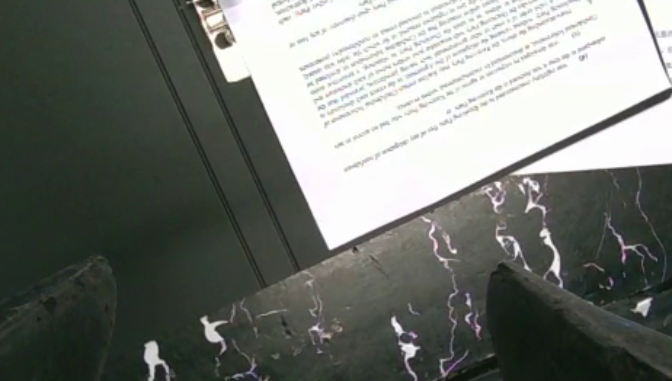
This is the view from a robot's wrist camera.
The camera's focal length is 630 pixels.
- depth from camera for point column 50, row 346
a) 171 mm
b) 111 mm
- b
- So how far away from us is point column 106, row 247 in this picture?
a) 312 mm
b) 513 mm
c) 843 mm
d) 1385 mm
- a
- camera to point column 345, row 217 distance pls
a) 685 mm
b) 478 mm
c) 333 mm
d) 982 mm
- c
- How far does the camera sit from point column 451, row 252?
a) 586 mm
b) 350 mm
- b
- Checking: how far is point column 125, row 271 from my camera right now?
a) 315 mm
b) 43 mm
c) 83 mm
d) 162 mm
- a
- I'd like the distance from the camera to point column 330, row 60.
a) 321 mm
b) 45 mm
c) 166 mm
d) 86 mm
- a
